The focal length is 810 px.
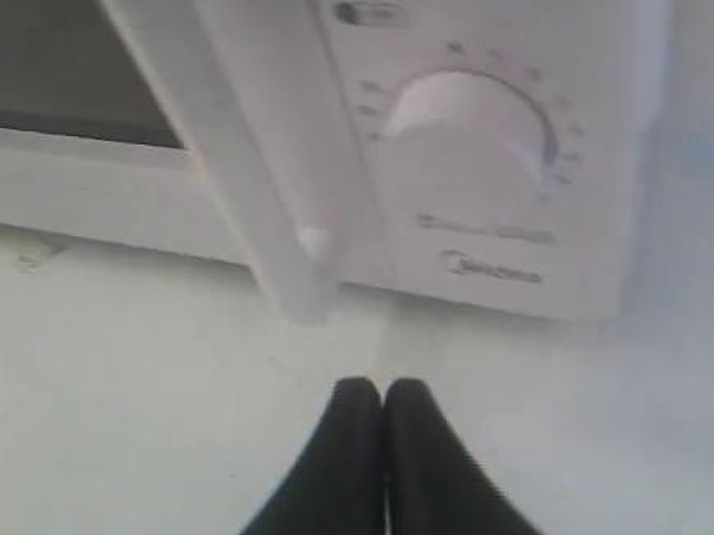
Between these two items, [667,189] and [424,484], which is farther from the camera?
[667,189]

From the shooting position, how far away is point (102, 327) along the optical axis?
1.226 feet

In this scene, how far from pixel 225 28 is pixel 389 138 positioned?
0.182 feet

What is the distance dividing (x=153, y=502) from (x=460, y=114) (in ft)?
0.639

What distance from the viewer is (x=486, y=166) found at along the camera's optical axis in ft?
0.757

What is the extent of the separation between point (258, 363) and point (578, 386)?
0.431ft

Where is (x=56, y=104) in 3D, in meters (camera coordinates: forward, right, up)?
(0.337, -0.125, 0.068)

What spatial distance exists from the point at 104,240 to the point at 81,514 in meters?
0.144

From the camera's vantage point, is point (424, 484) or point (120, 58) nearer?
point (424, 484)

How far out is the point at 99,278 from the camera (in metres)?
0.392

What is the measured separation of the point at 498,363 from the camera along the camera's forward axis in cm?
32.5

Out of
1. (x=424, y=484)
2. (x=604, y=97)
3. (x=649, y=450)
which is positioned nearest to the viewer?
(x=424, y=484)

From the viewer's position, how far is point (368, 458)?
0.310 feet

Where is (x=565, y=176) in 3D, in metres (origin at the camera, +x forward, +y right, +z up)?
(0.242, 0.063, 0.028)

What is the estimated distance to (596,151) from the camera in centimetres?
23.1

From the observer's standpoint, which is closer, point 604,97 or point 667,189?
point 604,97

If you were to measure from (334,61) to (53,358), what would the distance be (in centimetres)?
21.0

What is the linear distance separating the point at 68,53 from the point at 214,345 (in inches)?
5.29

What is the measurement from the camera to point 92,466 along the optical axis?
331 millimetres

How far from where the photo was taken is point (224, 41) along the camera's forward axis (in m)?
0.217

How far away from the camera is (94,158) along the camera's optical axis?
338 mm

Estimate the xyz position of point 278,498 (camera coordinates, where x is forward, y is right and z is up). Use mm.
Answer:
(84, -8, -23)

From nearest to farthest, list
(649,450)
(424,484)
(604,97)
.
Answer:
(424,484) < (604,97) < (649,450)
